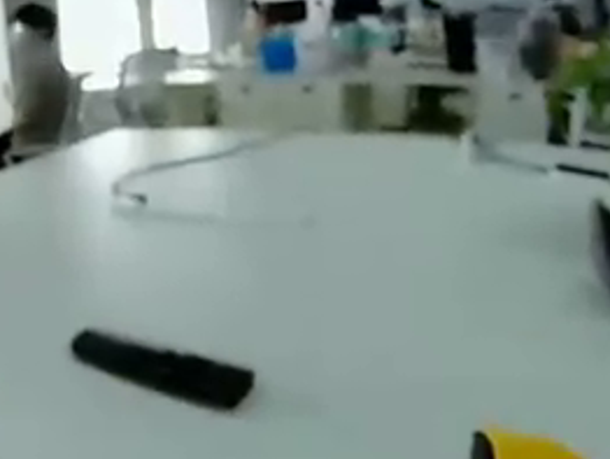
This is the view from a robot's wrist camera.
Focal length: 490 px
Q: Find the distance between the surface at [345, 350] and the surface at [201, 31].
A: Somewhere around 5045 mm.
Q: Find the distance between the surface at [536, 24] and the surface at [287, 427].
A: Somewhere around 3308 mm.
Q: Find the distance between the surface at [415, 369] and the surface at [441, 52].
A: Somewhere around 3473 mm.
Q: distance from camera to the surface at [201, 31]?
A: The surface at [201, 31] sits about 4794 mm away.
Q: The surface at [536, 24] or the surface at [287, 427], which one's closer?
A: Looks like the surface at [287, 427].
Q: Camera-to-surface at [415, 369] range?
A: I'd say 349 mm.
